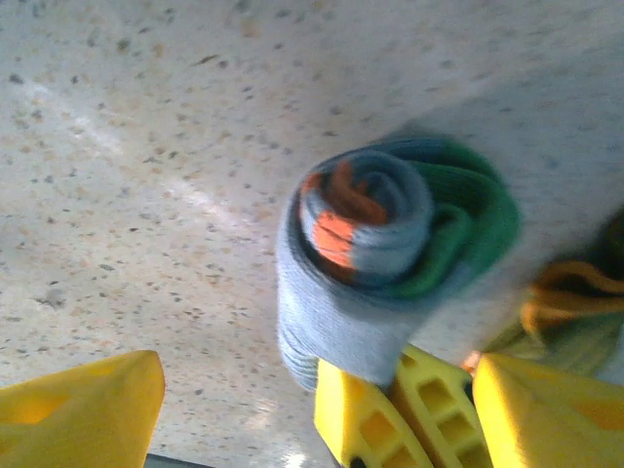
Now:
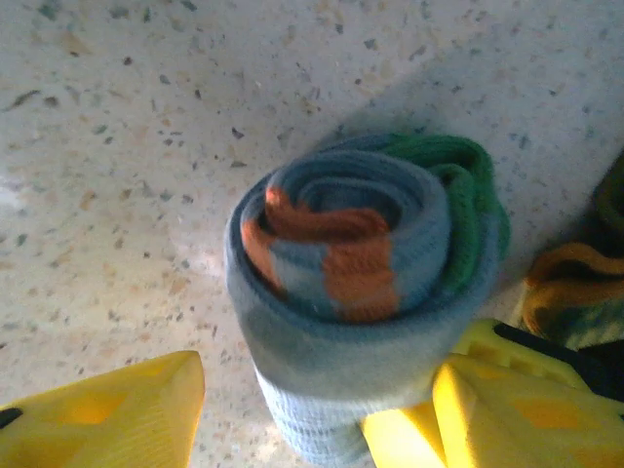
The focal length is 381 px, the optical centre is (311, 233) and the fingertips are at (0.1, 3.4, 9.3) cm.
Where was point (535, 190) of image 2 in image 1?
[556, 207]
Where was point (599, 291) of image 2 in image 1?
[593, 305]
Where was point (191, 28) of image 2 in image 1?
[326, 31]
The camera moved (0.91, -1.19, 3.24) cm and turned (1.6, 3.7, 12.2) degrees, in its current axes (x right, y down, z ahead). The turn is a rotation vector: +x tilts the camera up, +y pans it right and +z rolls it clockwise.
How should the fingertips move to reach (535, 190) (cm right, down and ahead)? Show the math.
In image 1: (556, 207)
Lens distortion: small
Without the rotation = (556, 207) rotated by (-1.6, -3.7, -12.2) degrees = (513, 172)
Shift in x = 513 - 535 = -22 px
Pixels from centre = 513 - 311 = 202 px
Depth = (focal length × move right - pixels from centre × move ahead) / shift = (381 × 0.91 - 202 × 3.24) / (-22) = (346.71 - 654.48) / (-22) = -307.77 / (-22) = 14.0 cm
Right of the camera = (x - centre x) × depth / focal length = (535 - 311) × 14.0 / 381 = 8.2 cm
Down from the camera = (y - centre y) × depth / focal length = (190 - 233) × 14.0 / 381 = -1.6 cm
From the fingertips = (right, down, depth) - fingertips = (8.2, -1.6, 14.0) - (0.1, 3.4, 9.3) = (8.1, -5.0, 4.7) cm
Would closing now pinch that exact spot? no
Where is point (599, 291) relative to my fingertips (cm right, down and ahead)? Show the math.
In image 1: (593, 305)
Lens distortion: small
Without the rotation = (593, 305) rotated by (-1.6, -3.7, -12.2) degrees = (567, 256)
Shift in y = 256 - 291 = -35 px
Pixels from centre = 256 - 233 = 23 px
Depth = (focal length × move down - pixels from centre × move ahead) / shift = (381 × (-1.19) - 23 × 3.24) / (-35) = (-453.39 - 74.52) / (-35) = -527.91 / (-35) = 15.1 cm
Right of the camera ≈ 11.6 cm
Down from the camera ≈ 2.3 cm
From the fingertips = (right, down, depth) - fingertips = (11.6, 2.3, 15.1) - (0.1, 3.4, 9.3) = (11.5, -1.1, 5.8) cm
Would closing now pinch that exact spot? no
